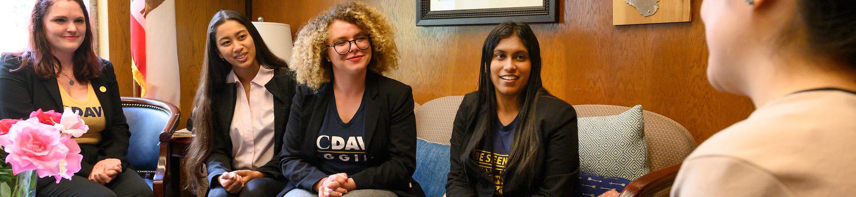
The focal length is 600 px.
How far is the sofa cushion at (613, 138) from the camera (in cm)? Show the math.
Opposite edges: (632, 107), (632, 180)
Real size ≈ 26.8 cm
Size in the image = 180 - 107 = 73 px
Distance from the camera = focal length * real size / size in the image = 600 * 26.8 / 73 = 220.3 cm
